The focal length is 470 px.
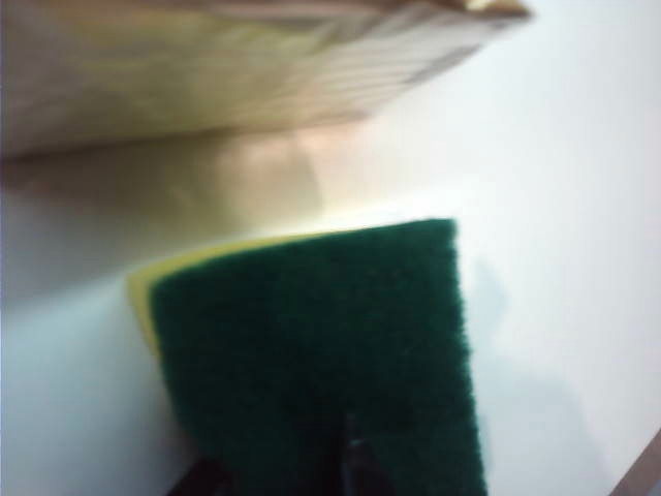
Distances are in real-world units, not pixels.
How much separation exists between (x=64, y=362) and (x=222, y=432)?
0.104 feet

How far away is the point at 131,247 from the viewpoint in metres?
0.095

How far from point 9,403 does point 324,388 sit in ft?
0.183

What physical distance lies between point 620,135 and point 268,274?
202 millimetres

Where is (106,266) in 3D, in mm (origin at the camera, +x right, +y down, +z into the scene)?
(-45, 3, 92)

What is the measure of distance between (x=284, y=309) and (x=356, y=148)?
5.9 cm

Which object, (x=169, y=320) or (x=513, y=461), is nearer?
(x=169, y=320)

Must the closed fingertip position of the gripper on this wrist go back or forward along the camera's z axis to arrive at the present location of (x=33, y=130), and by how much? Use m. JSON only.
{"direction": "back", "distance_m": 0.021}

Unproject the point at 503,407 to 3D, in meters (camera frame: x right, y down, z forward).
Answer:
(0.054, 0.052, 0.155)

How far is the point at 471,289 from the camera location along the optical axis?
0.151 metres

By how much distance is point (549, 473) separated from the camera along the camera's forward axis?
0.165m

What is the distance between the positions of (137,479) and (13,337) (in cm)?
3.6

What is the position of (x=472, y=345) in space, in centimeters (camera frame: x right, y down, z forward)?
(4.2, 3.1, 14.9)

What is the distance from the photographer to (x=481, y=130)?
0.161 meters

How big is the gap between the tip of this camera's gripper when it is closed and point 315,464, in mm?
8

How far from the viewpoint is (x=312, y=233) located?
4.70 inches

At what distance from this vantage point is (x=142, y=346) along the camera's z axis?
95mm

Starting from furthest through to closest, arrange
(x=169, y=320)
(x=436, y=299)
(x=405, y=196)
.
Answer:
(x=405, y=196)
(x=436, y=299)
(x=169, y=320)

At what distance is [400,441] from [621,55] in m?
0.221

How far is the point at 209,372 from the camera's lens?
0.086 m

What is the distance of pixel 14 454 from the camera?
81 millimetres

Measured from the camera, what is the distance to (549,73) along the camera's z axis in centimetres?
18.9

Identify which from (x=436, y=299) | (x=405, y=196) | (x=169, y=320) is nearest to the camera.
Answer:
(x=169, y=320)

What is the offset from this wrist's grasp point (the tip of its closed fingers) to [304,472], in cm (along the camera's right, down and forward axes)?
(0.2, 0.7, 0.1)

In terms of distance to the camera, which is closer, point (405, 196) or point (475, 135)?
point (405, 196)

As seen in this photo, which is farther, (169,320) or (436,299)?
(436,299)

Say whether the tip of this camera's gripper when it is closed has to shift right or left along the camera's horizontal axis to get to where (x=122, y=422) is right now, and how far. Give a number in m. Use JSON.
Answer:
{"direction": "left", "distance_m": 0.033}
